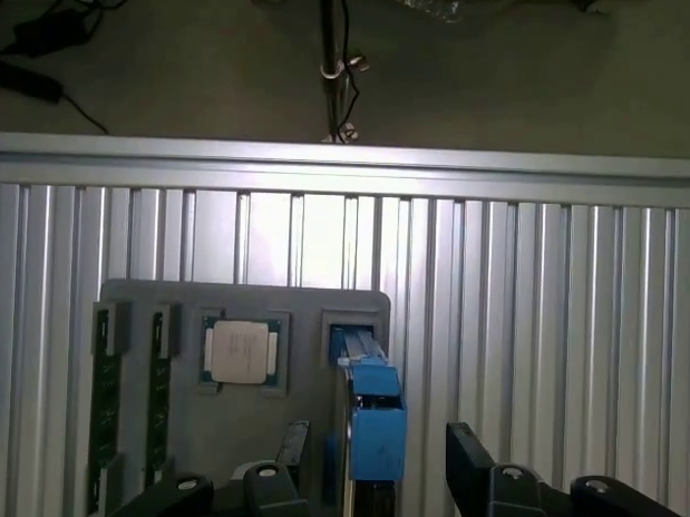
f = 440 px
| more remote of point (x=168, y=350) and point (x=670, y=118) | Point (x=670, y=118). |
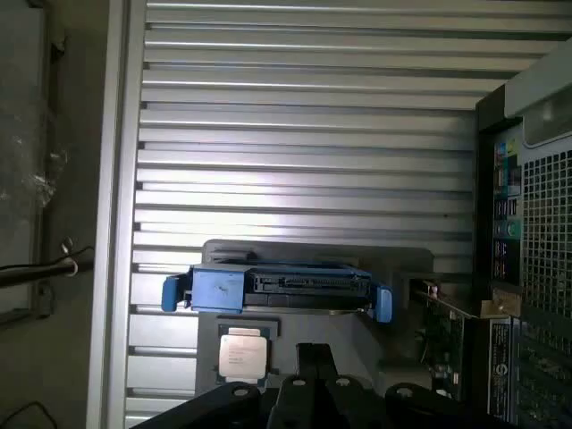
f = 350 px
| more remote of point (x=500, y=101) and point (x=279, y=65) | Point (x=279, y=65). |
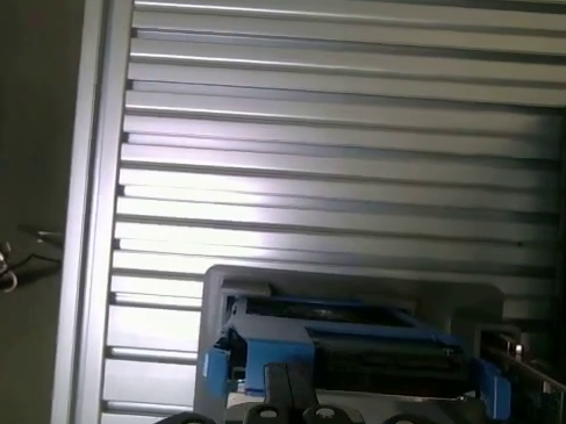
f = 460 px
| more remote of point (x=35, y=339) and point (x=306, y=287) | Point (x=35, y=339). |
